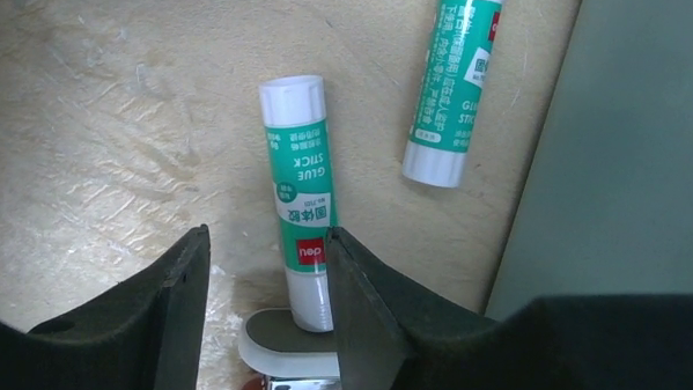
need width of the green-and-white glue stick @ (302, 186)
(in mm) 18mm
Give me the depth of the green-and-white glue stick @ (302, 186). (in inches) 6.0in
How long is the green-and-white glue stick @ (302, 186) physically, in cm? 8.3cm
